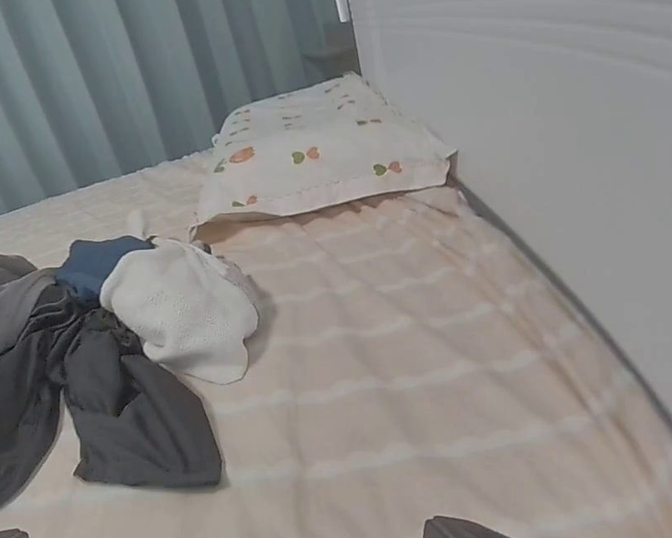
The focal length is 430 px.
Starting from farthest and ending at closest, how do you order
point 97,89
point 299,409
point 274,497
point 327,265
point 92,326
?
point 97,89, point 327,265, point 92,326, point 299,409, point 274,497

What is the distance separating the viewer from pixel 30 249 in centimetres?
82.3

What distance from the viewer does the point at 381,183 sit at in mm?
681

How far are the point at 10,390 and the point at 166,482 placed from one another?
0.217 m

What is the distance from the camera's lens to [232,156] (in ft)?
2.405

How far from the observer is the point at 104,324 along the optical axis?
424 millimetres

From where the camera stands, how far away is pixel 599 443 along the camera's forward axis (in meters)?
0.306

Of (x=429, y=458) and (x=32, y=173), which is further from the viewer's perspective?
(x=32, y=173)

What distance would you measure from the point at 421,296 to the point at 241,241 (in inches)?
11.82

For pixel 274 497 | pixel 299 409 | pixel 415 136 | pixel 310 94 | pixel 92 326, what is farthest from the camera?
pixel 310 94

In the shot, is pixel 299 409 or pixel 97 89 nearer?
pixel 299 409

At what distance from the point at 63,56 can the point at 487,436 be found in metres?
1.670

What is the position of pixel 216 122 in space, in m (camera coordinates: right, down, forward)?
(-0.421, -0.547, 1.526)

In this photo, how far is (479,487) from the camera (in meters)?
0.290

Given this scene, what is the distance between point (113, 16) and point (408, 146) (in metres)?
1.210

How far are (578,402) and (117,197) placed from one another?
3.426 feet

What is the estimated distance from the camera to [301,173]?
679mm

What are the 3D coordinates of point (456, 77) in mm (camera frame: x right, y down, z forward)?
(169, -253, 573)

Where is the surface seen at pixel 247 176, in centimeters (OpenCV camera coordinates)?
(-13.7, -15.1, 68.3)

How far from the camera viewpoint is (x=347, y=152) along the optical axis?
2.260 ft

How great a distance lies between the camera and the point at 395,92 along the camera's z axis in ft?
2.932

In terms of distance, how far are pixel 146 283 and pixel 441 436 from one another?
0.303 meters

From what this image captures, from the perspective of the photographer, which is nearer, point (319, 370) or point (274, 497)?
point (274, 497)
